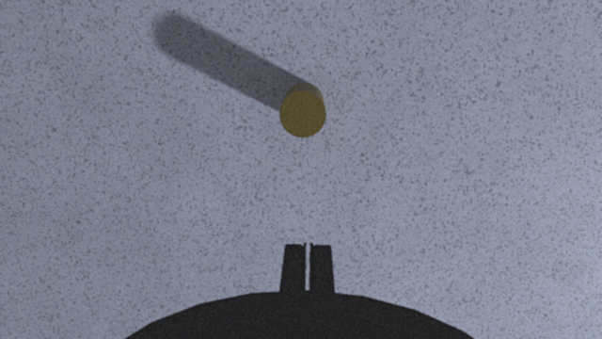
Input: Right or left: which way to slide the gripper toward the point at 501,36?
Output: Right
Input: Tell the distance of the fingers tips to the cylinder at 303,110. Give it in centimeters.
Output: Around 17.3 centimeters
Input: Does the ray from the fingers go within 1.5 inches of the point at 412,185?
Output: No
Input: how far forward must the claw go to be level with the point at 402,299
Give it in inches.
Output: Around 8.7 inches
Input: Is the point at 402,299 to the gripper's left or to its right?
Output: Right
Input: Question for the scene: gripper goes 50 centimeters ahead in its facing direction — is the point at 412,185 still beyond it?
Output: No
